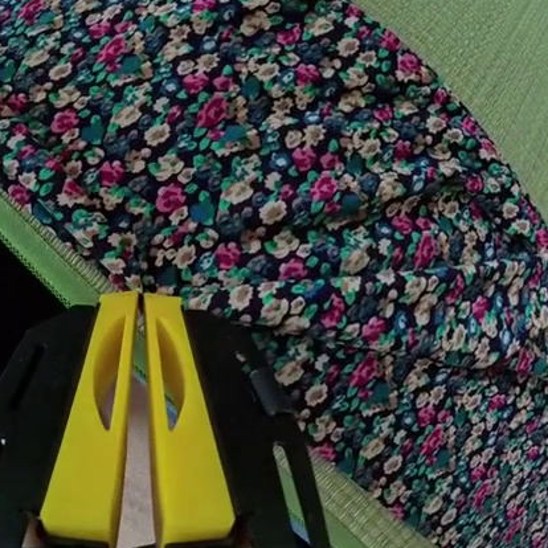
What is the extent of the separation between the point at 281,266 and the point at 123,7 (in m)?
0.323

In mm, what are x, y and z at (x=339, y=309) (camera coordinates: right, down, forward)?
(62, 31, 353)

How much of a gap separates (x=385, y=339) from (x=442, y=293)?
80 mm

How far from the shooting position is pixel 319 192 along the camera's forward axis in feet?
1.215

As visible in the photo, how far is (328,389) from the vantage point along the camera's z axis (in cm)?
37.1

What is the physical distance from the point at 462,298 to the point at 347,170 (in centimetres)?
17.7

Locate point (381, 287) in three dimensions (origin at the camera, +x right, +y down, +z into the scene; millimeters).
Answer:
(105, 12, 365)

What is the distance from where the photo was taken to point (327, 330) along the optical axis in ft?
1.150

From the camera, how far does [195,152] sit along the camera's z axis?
35.0 cm

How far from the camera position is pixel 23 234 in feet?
0.935

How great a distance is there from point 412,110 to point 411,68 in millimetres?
48

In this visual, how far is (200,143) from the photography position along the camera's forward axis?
0.351m

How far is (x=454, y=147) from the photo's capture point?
405 millimetres

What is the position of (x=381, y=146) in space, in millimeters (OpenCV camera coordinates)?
(118, -131, 387)

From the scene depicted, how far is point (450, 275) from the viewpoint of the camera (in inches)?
15.22

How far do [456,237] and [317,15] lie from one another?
0.895 feet

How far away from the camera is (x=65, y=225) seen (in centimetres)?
30.1

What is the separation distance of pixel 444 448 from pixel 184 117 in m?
0.458
